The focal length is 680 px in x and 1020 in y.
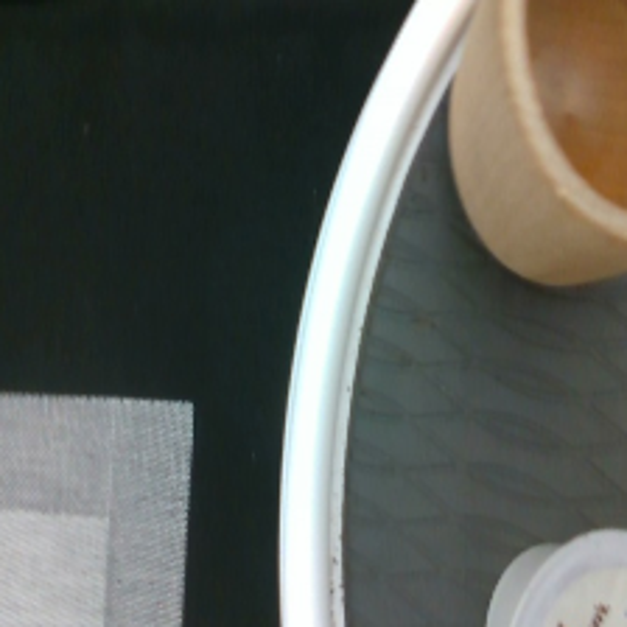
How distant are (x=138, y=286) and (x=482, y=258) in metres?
0.237

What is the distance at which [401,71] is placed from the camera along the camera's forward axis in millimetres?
195

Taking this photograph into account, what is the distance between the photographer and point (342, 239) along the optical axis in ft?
0.628

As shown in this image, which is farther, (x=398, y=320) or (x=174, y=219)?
(x=174, y=219)

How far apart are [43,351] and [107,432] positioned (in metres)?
0.047

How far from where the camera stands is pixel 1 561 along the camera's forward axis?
0.373 m

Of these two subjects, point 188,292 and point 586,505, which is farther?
point 188,292

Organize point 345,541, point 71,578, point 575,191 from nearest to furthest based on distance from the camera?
point 575,191 → point 345,541 → point 71,578

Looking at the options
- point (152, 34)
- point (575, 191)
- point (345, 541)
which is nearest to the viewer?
point (575, 191)

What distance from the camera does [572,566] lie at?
0.150 metres

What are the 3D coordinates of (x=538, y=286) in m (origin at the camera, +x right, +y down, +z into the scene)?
(0.062, -0.005, 0.199)

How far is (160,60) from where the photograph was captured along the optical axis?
15.50 inches

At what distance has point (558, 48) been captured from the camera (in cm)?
18.5

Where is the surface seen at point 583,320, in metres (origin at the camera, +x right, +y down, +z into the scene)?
(0.075, 0.001, 0.200)

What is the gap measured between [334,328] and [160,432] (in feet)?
0.689

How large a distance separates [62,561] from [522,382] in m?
0.272

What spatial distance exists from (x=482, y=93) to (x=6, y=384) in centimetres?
31.7

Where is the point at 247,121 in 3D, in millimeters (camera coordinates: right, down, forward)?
(-43, -72, 388)

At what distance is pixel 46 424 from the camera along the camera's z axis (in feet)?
1.244

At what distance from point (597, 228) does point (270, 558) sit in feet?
0.869

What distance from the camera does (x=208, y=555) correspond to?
36.7 cm

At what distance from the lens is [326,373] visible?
0.626 feet

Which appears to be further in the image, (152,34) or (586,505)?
(152,34)
